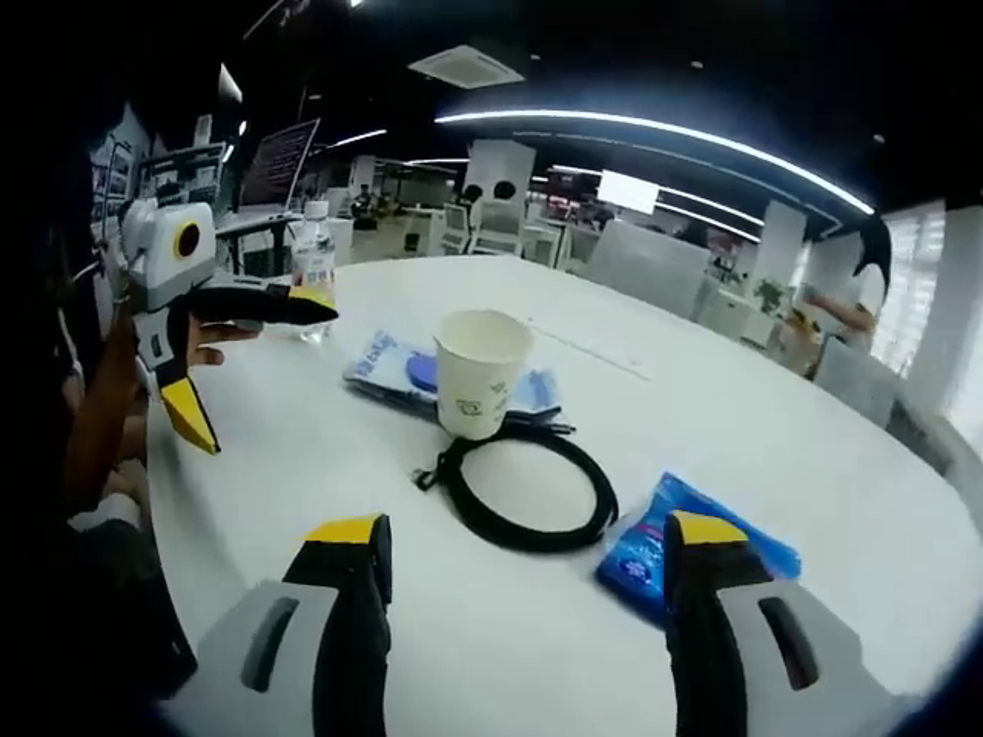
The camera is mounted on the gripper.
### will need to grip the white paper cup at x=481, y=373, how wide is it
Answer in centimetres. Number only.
5.6

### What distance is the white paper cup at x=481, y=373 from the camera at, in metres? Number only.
0.207

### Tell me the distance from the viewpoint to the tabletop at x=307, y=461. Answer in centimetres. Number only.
20.6

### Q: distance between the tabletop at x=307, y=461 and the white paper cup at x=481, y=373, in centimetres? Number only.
15.3

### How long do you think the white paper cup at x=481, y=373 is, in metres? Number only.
0.100

